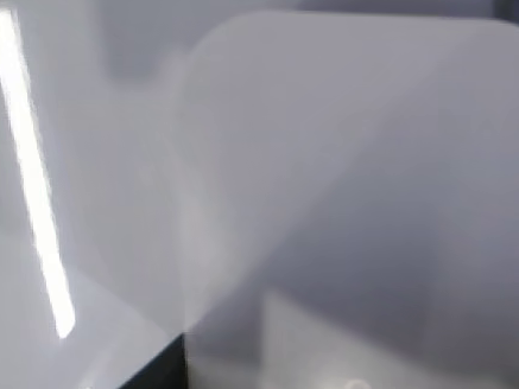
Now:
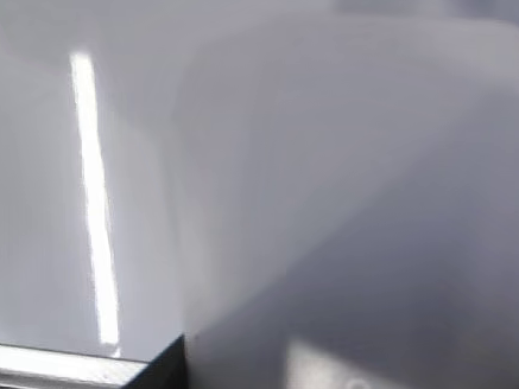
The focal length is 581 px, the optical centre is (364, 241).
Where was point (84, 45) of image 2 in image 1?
out of view
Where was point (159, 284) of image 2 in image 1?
[9, 384]
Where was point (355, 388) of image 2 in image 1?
moved
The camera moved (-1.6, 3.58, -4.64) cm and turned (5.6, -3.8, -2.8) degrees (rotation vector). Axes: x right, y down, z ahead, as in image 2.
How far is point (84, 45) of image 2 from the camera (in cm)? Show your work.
Match in image 1: out of view, so can't triangulate
Depth: about 18.7 cm
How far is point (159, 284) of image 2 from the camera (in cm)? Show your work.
Match in image 1: (9, 384)
Lens distortion: small
Without the rotation = (9, 384) rotated by (-5.6, 3.8, 2.8) degrees = (43, 423)
Disparity in y = 423 - 284 = 139 px
Pixels from centre = 423 - 241 = 182 px
Depth = (focal length * move down - pixels from centre * move ahead) / disparity = (581 * 3.58 - 182 * (-4.64)) / 139 = (2079.98 - (-844.48)) / 139 = 2924.46 / 139 = 21.0 cm
